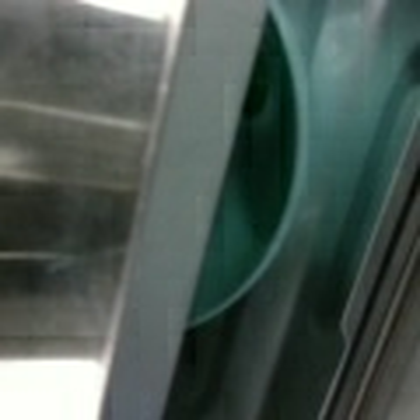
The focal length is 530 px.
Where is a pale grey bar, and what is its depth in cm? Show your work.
Location: (176, 229)
Edge pixels: (144, 200), (212, 216)
Size in pixels = √((212 - 144)² + (216 - 200)²) = 70 px
Real size ≈ 1.1 cm
Depth = focal length · real size / size in pixels = 530 · 1.1 / 70 = 8.3 cm
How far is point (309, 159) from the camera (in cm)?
18.4
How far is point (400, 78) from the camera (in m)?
0.16
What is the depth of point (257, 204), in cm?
18.1
